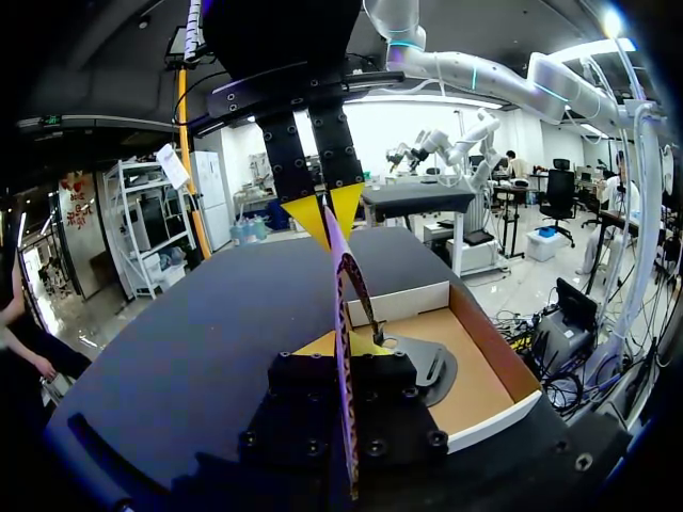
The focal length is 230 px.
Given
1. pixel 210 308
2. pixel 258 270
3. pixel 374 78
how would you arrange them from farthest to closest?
pixel 258 270 → pixel 210 308 → pixel 374 78

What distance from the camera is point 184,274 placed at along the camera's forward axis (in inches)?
100.26

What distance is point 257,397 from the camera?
183 millimetres

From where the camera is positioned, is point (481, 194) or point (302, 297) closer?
point (302, 297)

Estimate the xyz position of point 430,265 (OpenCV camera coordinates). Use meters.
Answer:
(0.170, 0.028, 0.417)

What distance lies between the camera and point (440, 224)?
83.03 inches

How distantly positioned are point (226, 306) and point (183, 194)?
3.75m

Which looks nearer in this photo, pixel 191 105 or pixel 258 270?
pixel 258 270

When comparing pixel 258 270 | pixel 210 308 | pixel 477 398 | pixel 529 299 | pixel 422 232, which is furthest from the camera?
pixel 422 232

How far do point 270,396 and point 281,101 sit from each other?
0.15 meters

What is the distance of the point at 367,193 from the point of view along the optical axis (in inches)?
66.23

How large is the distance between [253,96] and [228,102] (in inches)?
0.58

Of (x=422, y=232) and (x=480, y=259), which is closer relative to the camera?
(x=480, y=259)

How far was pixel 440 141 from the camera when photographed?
4.084ft

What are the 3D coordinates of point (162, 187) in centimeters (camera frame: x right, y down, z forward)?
(-300.6, -105.7, 275.7)

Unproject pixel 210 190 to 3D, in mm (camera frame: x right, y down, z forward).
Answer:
(-2521, -1147, 3658)

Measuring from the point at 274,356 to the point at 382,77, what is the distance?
0.949 ft

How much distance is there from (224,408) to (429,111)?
18.482 ft

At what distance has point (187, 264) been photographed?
2730 mm

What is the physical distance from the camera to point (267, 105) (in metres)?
0.10

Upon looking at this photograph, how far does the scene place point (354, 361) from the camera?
0.296ft

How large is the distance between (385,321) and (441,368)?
0.11m

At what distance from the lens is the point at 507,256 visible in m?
1.85
